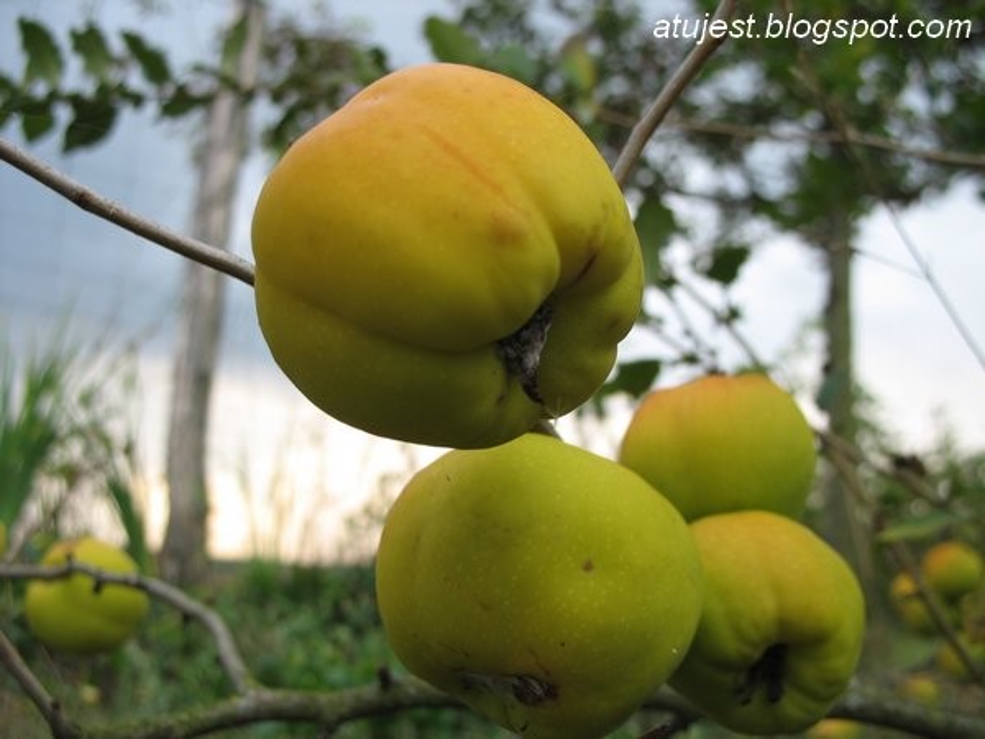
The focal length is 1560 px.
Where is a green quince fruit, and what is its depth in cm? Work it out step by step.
Location: (723, 445)
Endpoints: (626, 432), (815, 459)
Span in the image = √((815 − 626)² + (459 − 432)²) = 191 px
Real span ≈ 4.1 cm
Depth = focal length × real span / span in the image = 1560 × 4.1 / 191 = 33.5 cm
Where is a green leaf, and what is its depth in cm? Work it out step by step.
Location: (130, 519)
Endpoints: (114, 475), (146, 570)
Span in the image = √((146 − 114)² + (570 − 475)²) = 100 px
Real span ≈ 4.4 cm
Depth = focal length × real span / span in the image = 1560 × 4.4 / 100 = 68.6 cm
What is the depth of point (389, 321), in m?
0.244
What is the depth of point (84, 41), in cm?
39.4
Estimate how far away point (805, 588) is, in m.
0.309
